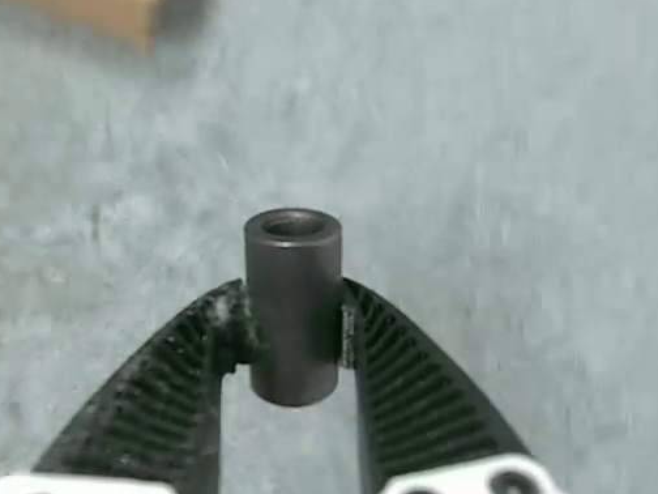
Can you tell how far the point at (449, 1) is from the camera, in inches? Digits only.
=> 12.2
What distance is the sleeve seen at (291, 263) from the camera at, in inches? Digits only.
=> 4.2
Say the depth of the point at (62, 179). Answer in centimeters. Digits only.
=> 23.5
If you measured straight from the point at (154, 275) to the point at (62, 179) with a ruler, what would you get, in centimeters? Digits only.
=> 5.2
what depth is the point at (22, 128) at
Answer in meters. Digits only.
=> 0.234
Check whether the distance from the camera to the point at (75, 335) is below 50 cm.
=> Yes
